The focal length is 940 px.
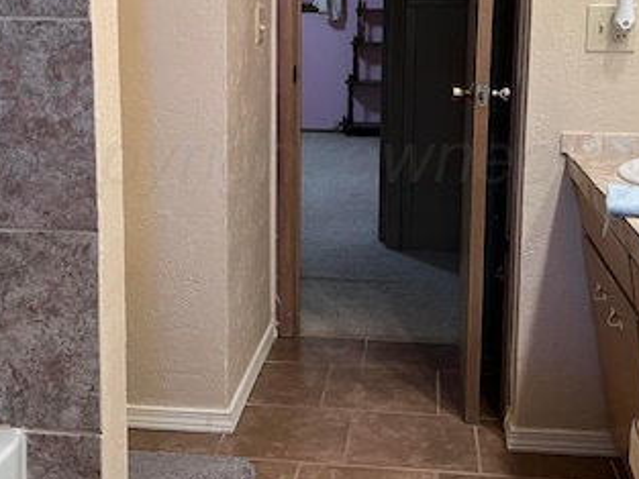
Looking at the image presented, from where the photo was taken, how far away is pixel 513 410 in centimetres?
257

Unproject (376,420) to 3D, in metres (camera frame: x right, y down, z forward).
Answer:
(0.16, 0.51, 2.70)

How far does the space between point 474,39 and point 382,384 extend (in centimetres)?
111

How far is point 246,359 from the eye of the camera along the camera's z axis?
2832 millimetres

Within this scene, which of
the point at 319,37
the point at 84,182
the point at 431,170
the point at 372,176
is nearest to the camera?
the point at 84,182

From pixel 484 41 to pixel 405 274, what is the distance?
5.82 ft

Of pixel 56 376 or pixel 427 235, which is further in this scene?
pixel 427 235

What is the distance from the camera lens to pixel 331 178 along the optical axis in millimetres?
6025

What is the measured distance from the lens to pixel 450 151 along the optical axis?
13.9 ft

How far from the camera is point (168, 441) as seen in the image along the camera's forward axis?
257cm

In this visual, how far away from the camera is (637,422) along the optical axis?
162 cm

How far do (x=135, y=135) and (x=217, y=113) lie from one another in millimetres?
225

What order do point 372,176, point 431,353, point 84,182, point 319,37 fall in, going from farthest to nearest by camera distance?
point 319,37
point 372,176
point 431,353
point 84,182

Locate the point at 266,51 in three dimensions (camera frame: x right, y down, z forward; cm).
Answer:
(-17, -60, 300)

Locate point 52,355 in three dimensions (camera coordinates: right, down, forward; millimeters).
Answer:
(-407, 176, 1450)

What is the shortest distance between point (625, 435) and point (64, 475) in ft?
3.97

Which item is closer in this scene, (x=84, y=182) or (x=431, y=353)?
(x=84, y=182)

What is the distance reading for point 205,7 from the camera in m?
2.31

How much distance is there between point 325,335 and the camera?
3359 millimetres

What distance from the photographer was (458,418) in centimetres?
273

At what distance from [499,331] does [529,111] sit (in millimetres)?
795

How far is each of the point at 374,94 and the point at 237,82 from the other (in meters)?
5.39

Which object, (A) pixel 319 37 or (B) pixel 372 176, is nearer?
(B) pixel 372 176
